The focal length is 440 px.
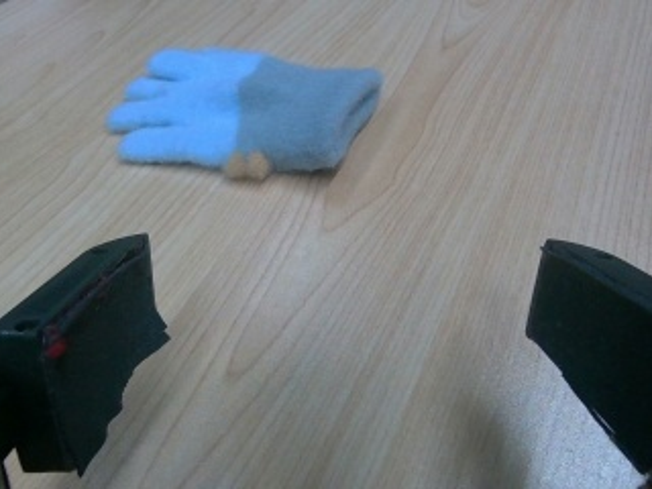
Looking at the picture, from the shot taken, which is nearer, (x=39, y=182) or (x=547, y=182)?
(x=547, y=182)

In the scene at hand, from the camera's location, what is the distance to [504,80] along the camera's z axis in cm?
20.1

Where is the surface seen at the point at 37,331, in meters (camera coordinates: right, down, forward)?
(-0.042, 0.013, 0.061)

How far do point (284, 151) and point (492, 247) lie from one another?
0.266 feet

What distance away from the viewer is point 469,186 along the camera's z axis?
0.16m

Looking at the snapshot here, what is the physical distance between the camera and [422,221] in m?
0.15

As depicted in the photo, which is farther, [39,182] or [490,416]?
[39,182]

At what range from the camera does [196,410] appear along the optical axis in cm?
12.0

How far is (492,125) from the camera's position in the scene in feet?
0.60

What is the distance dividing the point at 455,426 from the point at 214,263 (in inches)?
3.54

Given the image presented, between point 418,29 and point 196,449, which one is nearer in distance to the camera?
point 196,449

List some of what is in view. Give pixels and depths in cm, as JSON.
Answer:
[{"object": "grey cuff", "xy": [251, 109], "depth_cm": 18.5}]

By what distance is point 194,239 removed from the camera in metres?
0.16

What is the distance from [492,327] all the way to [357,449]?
0.05 metres

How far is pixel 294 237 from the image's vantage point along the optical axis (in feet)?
0.51

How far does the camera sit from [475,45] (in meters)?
0.22

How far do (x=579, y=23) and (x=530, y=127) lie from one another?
0.293 feet

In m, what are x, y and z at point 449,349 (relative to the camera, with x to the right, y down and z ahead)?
(0.034, 0.029, 0.124)
